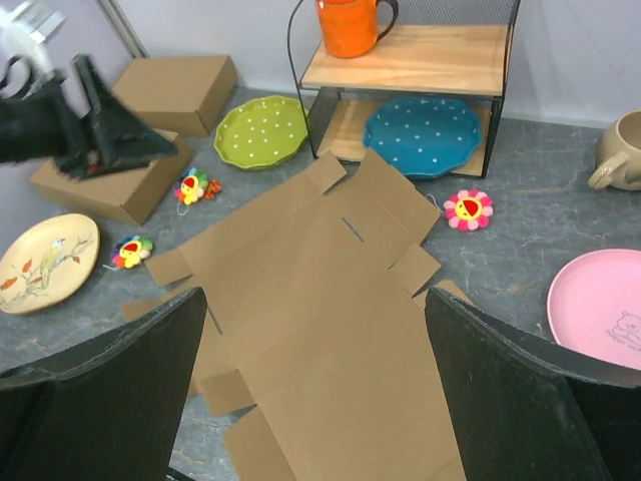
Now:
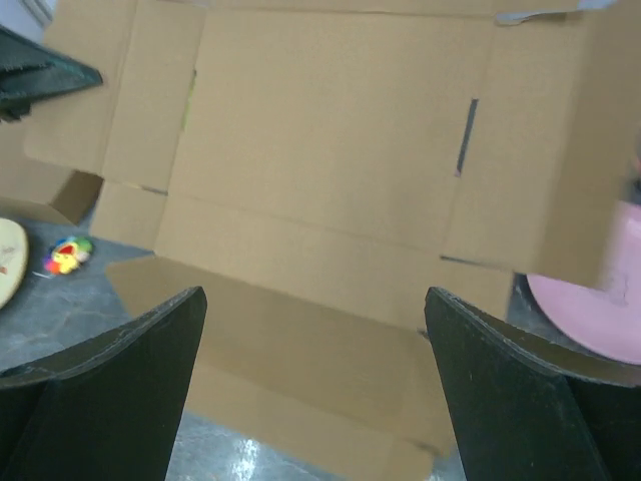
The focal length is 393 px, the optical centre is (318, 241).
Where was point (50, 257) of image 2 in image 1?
[117, 252]
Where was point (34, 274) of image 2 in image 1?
[102, 265]
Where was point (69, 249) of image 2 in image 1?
[134, 246]
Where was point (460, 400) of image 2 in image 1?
on the gripper
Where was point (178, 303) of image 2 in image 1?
on the gripper
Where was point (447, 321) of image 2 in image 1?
on the gripper
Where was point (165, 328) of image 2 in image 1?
on the gripper
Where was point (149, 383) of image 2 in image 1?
on the gripper
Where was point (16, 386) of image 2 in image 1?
on the gripper
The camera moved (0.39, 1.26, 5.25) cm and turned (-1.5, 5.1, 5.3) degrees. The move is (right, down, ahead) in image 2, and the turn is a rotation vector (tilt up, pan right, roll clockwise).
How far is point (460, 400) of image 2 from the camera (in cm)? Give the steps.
In image 1: it moves with the camera, so can't triangulate
Estimated depth ≈ 11.4 cm
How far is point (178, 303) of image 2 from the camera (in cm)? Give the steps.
In image 1: it moves with the camera, so can't triangulate
Estimated depth ≈ 12.5 cm
